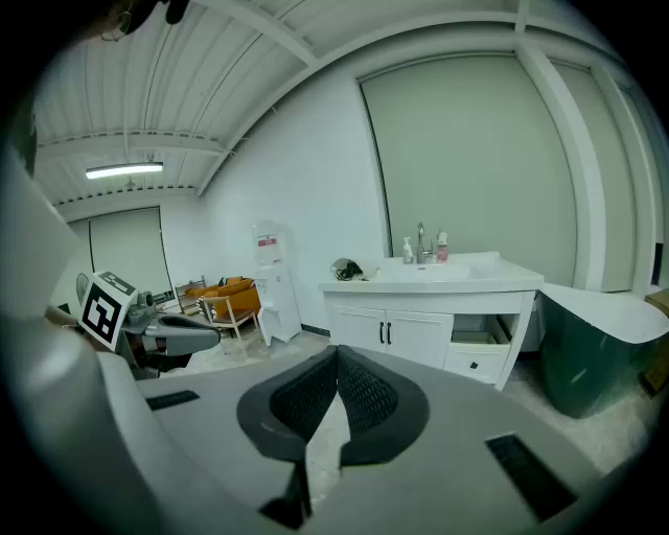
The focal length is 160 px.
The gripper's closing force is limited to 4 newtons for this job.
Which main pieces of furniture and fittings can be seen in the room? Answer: sink cabinet, water dispenser, chair, large green bin, ceiling light
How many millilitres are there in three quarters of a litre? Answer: 750 millilitres
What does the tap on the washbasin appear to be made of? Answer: shiny metal
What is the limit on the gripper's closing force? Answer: The closing force is limited to 4 newtons.
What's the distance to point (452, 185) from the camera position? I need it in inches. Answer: It's 35.1 in away.
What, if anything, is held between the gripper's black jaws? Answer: nothing
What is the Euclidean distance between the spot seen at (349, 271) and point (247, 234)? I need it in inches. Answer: Straight line: 74.5 in.
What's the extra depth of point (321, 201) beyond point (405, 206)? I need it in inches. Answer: 8.5 in.
